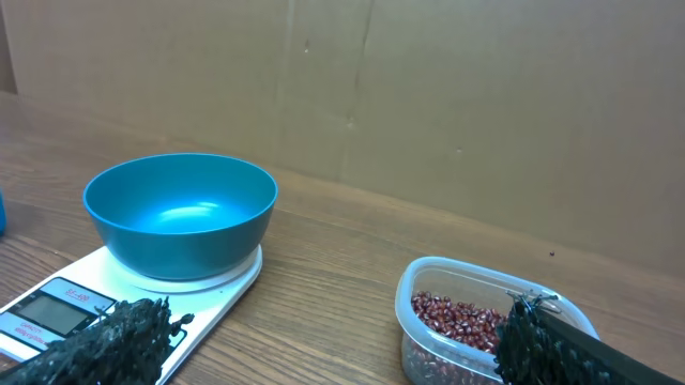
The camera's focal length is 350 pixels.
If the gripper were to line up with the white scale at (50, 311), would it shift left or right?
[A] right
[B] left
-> B
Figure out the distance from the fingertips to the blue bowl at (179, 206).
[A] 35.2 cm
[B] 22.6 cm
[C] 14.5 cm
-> A
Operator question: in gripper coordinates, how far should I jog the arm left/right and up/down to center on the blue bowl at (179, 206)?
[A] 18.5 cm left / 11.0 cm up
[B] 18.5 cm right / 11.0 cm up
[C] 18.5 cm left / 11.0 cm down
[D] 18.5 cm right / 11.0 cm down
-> C
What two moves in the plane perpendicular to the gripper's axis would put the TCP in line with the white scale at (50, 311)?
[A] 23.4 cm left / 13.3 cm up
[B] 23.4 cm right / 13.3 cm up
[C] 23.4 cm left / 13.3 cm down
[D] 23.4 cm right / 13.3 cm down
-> C
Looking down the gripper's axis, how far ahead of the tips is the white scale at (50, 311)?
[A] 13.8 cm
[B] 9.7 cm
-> A
